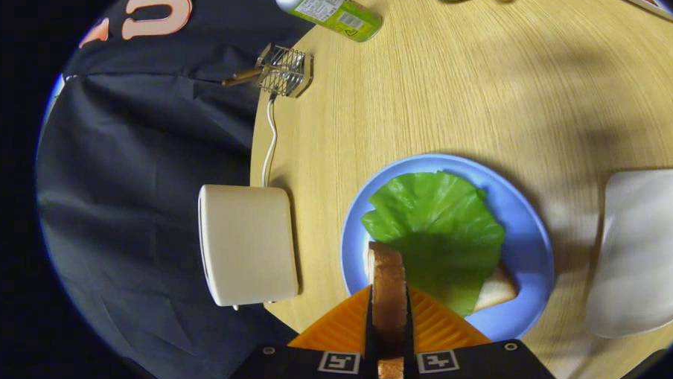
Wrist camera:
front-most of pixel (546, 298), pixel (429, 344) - pixel (429, 344)
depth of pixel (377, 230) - 227 millimeters
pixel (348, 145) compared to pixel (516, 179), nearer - pixel (516, 179)
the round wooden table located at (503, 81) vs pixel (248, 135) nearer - the round wooden table located at (503, 81)
